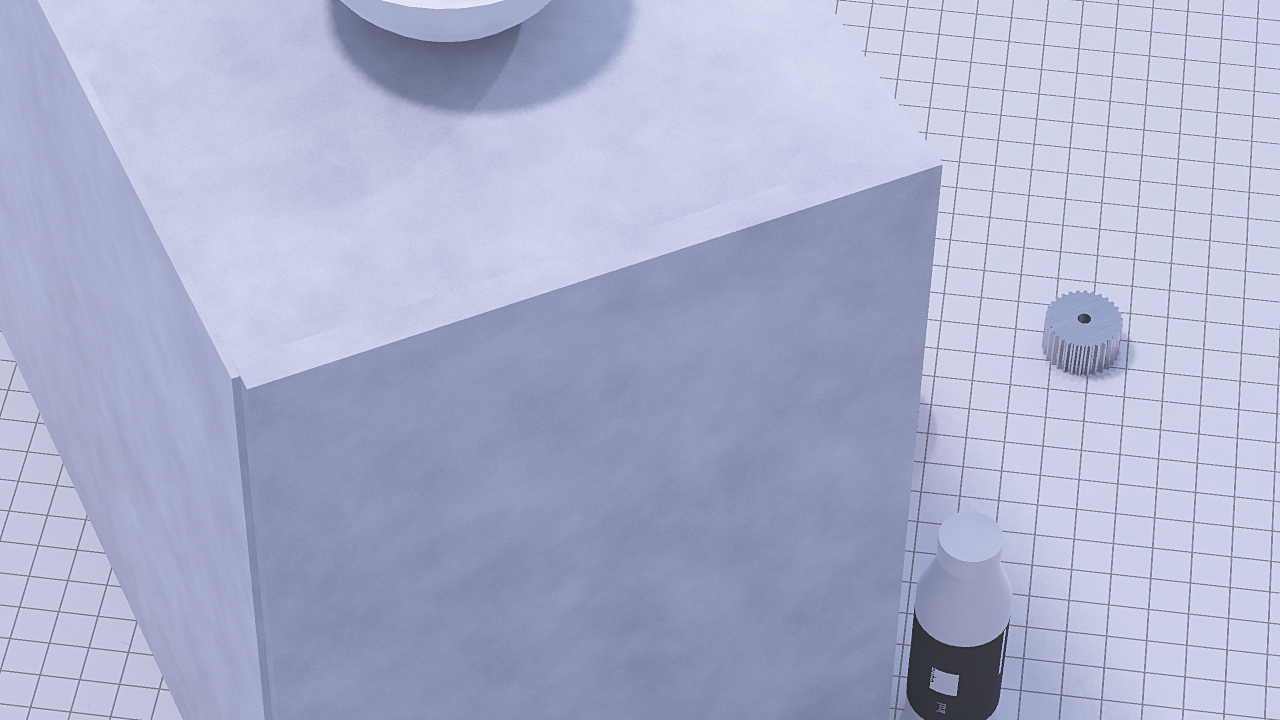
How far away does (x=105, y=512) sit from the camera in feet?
6.409

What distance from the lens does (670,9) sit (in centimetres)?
169.3

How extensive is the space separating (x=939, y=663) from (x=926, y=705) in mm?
36

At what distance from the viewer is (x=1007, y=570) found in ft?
6.545

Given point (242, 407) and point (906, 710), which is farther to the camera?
point (906, 710)

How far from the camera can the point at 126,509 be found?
1890mm

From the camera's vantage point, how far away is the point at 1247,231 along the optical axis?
2.152 meters

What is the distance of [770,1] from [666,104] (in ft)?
0.251

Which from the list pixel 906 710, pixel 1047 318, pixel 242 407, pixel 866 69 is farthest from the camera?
pixel 1047 318

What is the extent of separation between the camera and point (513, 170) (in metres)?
1.629

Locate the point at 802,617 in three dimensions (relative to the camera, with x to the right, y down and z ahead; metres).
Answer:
(0.074, 0.117, 1.823)

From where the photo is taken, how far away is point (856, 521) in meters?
1.788

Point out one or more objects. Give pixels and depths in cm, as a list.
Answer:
- bottle (960, 624): 185.2 cm

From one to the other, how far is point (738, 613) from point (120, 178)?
35.5cm

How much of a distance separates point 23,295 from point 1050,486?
20.63 inches

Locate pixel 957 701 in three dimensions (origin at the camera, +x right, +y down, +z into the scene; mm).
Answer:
(150, 161, 1895)

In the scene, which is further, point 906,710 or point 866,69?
point 906,710

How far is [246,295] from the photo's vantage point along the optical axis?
1582mm
